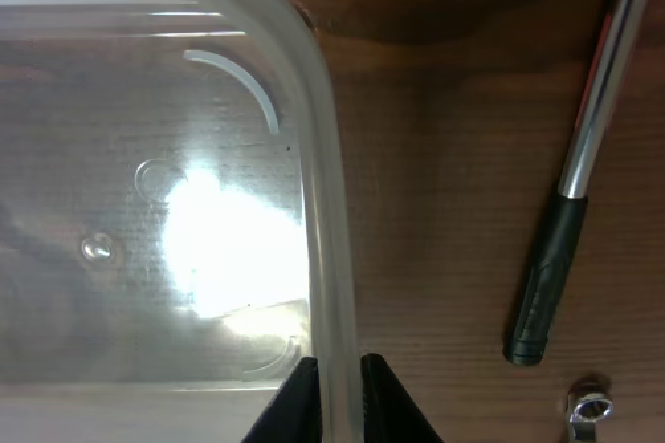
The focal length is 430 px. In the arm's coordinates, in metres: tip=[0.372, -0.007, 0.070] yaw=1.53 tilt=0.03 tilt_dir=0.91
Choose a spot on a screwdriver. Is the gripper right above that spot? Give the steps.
Screwdriver: at (557, 238)
Going straight down, the gripper lands at: (329, 229)
Offset right in the image ≈ 0.085 m
Offset up in the image ≈ 0.001 m
Image right, in the arm's axes = (cos(yaw), sin(yaw)) = (cos(1.53), sin(1.53)) = (0.041, 0.999)
Image up, in the arm's axes = (-sin(yaw), cos(yaw)) = (-0.999, 0.041)
Move = offset right × image right + offset up × image up = 0.085 × (0.041, 0.999) + 0.001 × (-0.999, 0.041) = (0.002, 0.085) m
Target = tip + move = (0.372, -0.007) + (0.002, 0.085) = (0.374, 0.078) m
Length of the move = √(0.002² + 0.085²) = 0.085 m
Lined up (within 0.02 m)? 0.085 ≥ 0.02, so no
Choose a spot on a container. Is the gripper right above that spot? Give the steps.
Container: at (133, 271)
Going straight down, the gripper lands at: (329, 229)
Offset right in the image ≈ -0.081 m
Offset up in the image ≈ -0.019 m
Image right, in the arm's axes = (cos(yaw), sin(yaw)) = (cos(1.53), sin(1.53)) = (0.041, 0.999)
Image up, in the arm's axes = (-sin(yaw), cos(yaw)) = (-0.999, 0.041)
Move = offset right × image right + offset up × image up = -0.081 × (0.041, 0.999) + (-0.019) × (-0.999, 0.041) = (0.016, -0.082) m
Target = tip + move = (0.372, -0.007) + (0.016, -0.082) = (0.388, -0.089) m
Length of the move = √(0.016² + (-0.082)²) = 0.084 m
Lined up (within 0.02 m)? 0.084 ≥ 0.02, so no
